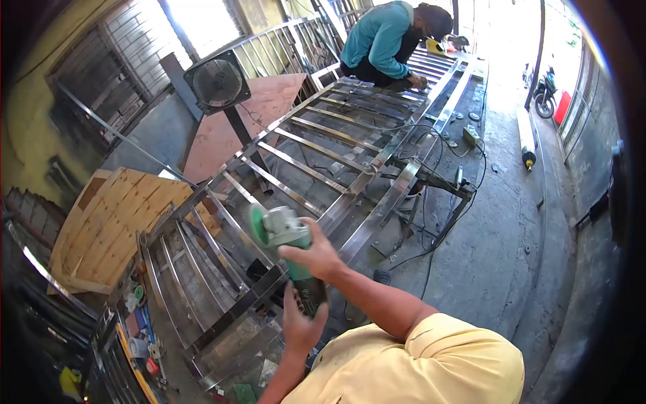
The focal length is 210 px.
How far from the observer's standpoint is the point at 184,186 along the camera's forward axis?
4.918 ft

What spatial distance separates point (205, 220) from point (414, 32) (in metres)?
1.949

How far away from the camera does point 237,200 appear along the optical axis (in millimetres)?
1898

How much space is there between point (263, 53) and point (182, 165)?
1383 millimetres

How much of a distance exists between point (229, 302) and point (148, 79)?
1.800 meters

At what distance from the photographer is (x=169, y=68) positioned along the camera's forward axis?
119.7cm

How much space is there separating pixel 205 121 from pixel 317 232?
165.2 centimetres

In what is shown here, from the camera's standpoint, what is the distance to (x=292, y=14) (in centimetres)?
157.5

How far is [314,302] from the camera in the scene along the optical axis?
39.1 centimetres

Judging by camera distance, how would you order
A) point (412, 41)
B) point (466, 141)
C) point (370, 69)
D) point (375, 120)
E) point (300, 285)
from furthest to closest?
point (375, 120)
point (370, 69)
point (466, 141)
point (412, 41)
point (300, 285)

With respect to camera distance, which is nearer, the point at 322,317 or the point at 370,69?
the point at 322,317

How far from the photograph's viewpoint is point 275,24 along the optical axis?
159.8cm

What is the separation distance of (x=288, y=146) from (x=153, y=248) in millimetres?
1399

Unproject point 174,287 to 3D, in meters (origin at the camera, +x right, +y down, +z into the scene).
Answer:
(-0.619, 0.424, 0.716)

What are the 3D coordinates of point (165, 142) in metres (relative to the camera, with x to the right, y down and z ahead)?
(-1.338, -0.473, 1.523)

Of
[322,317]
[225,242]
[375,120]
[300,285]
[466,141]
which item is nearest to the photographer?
[322,317]

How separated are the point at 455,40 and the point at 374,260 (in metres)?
2.582

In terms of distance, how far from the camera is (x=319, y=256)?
36.9 cm

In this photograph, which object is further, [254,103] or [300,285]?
[254,103]

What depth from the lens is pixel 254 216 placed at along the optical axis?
39.4cm

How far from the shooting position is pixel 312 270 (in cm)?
37.1

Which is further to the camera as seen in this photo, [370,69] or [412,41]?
[370,69]

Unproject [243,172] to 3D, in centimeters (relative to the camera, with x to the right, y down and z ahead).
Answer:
(-67.0, -21.2, 196.4)
